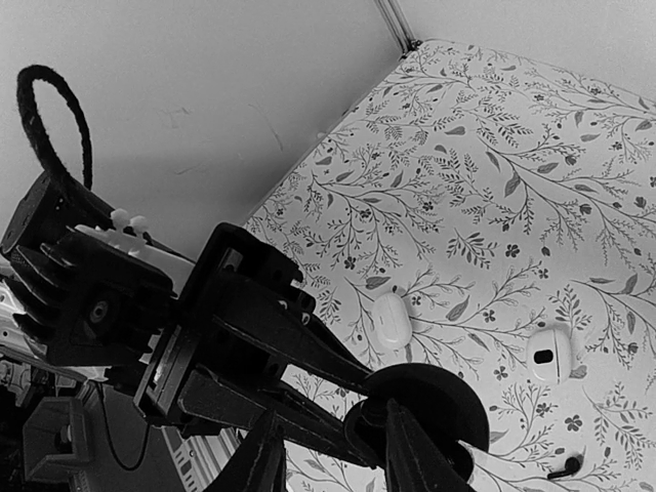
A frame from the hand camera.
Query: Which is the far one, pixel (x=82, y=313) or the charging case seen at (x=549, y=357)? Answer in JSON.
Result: {"answer": "charging case seen at (x=549, y=357)"}
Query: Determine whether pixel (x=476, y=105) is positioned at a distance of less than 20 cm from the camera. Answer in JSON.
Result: {"answer": false}
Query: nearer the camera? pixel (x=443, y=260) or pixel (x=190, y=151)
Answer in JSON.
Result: {"answer": "pixel (x=443, y=260)"}
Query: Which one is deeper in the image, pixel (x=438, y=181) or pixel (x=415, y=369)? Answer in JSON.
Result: {"answer": "pixel (x=438, y=181)"}
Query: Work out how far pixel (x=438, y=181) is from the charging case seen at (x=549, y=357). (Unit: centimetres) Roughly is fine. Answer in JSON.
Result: {"answer_cm": 27}
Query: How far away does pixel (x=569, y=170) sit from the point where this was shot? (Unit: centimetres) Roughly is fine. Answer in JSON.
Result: {"answer_cm": 36}
